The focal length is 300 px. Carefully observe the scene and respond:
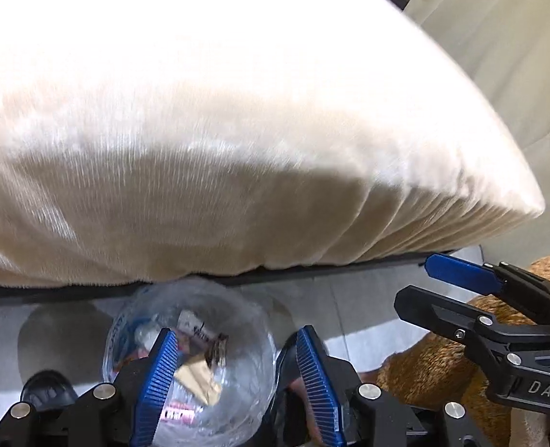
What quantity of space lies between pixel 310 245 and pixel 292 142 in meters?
0.108

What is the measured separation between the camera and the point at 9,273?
12.7 cm

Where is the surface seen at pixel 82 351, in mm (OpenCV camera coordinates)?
(-326, 212, 395)

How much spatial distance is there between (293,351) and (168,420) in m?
0.280

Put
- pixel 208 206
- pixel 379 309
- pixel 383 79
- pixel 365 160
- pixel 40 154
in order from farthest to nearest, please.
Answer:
1. pixel 379 309
2. pixel 383 79
3. pixel 365 160
4. pixel 208 206
5. pixel 40 154

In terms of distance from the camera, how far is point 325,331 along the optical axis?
63.9cm

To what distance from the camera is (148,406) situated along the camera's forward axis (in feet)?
0.235

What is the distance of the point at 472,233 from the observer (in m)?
0.386

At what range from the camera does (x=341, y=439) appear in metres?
0.061

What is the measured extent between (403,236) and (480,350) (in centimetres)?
20.4

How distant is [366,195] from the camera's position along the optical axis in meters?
0.190

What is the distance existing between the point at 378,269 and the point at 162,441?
2.291ft

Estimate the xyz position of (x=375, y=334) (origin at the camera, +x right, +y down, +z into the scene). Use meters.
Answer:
(0.268, 0.277, 0.705)

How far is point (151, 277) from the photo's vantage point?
20.6cm

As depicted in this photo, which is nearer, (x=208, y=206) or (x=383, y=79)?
(x=208, y=206)

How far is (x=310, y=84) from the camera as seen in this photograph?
157 millimetres

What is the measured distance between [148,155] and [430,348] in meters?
0.337

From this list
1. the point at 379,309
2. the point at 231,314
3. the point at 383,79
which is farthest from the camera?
the point at 379,309

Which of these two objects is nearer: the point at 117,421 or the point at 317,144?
the point at 117,421

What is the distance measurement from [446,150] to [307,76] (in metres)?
0.148

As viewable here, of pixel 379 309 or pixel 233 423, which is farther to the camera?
pixel 379 309

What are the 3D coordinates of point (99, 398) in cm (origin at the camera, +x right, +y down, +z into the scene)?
(-4.8, 4.7, 6.1)

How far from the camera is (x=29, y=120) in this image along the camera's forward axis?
8.1 cm
